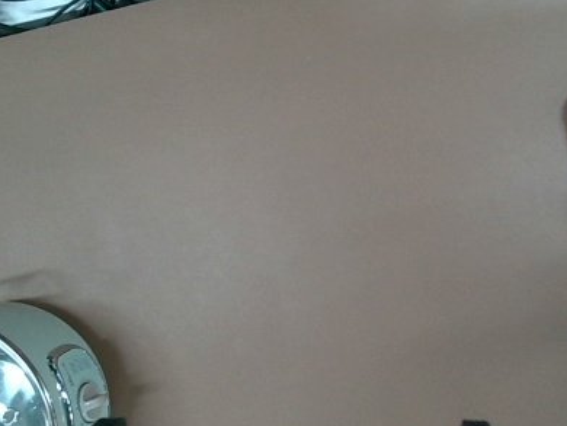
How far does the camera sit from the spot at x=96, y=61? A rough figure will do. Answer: 70 centimetres from the camera.
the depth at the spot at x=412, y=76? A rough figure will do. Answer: It's roughly 66 centimetres from the lens.
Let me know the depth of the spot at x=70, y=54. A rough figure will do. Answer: The depth is 71 centimetres.
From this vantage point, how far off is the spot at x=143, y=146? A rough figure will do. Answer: Around 69 centimetres.
